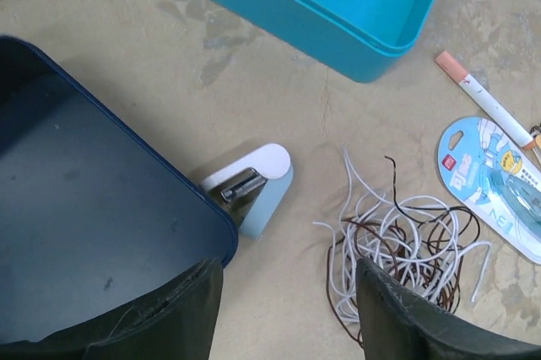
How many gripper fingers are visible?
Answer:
Two
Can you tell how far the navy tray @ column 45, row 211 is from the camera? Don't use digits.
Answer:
twenty-five centimetres
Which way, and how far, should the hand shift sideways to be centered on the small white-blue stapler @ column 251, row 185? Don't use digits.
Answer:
left by three centimetres
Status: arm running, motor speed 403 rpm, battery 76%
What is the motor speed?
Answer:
403 rpm
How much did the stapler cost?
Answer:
The photo can't tell me its price.
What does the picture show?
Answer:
A gripper's dark fingers are over a worn beige surface with a navy tray, a teal container, a small white-and-blue stapler, a tangle of white and brown cords, a blue-and-white packaged item and a white pen-like object with a peach end.
